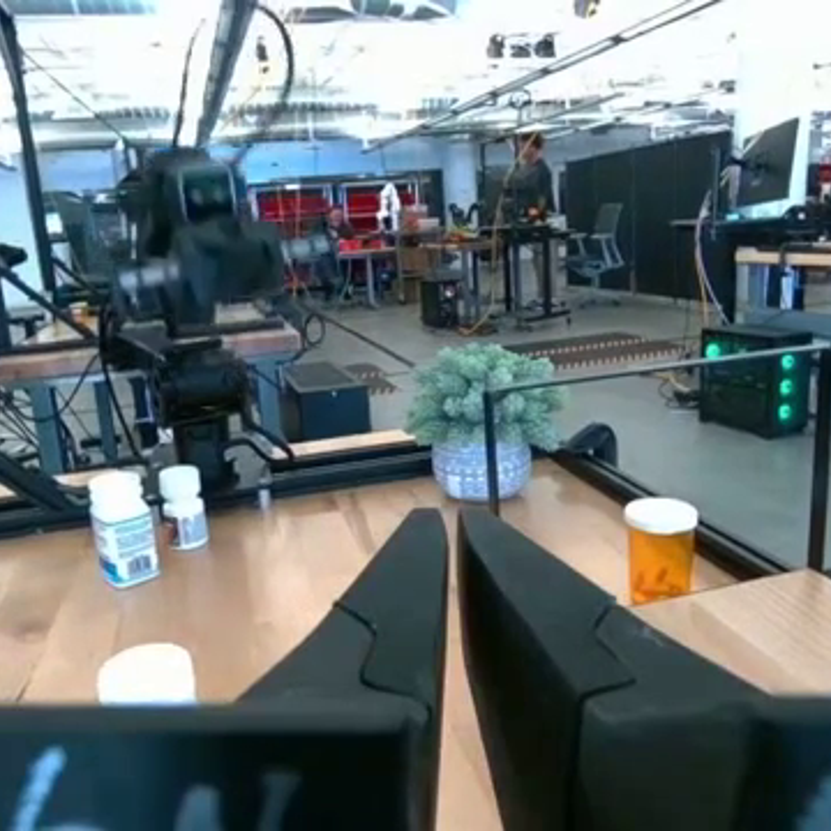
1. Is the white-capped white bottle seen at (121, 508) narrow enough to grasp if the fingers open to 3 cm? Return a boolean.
false
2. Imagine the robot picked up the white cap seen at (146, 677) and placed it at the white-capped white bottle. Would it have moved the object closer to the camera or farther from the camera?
farther
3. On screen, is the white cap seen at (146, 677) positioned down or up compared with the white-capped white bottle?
down
